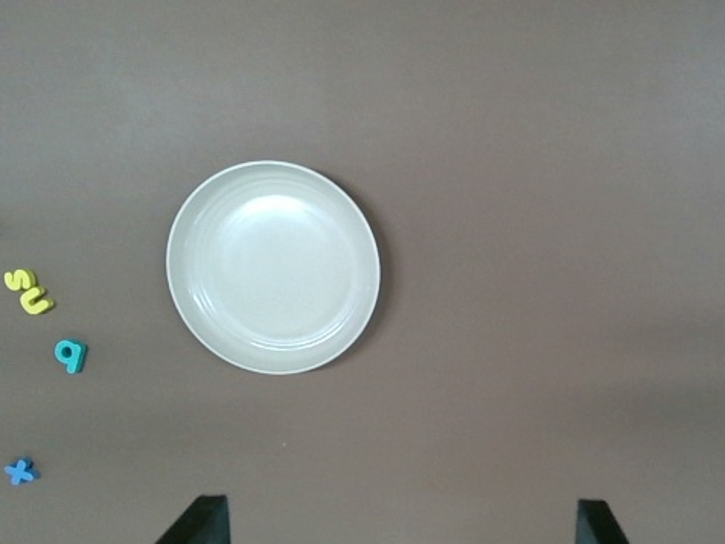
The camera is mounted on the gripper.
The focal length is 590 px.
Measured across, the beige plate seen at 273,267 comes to 199 mm.
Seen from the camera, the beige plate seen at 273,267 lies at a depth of 560 mm.
